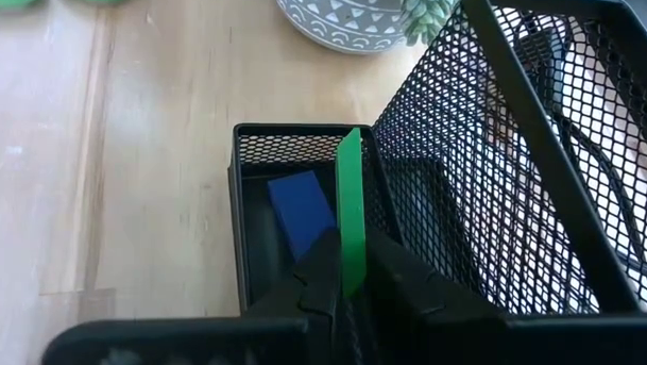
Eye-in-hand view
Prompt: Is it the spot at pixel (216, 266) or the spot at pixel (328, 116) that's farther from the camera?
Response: spot at pixel (328, 116)

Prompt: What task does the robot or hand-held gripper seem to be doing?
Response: It seems to be placing an object into, or taking it out of, a small black mesh bin.

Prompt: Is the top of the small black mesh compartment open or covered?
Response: Open

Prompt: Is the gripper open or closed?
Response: The gripper looks closed around an object.

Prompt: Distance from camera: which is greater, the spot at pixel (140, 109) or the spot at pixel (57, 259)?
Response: spot at pixel (140, 109)

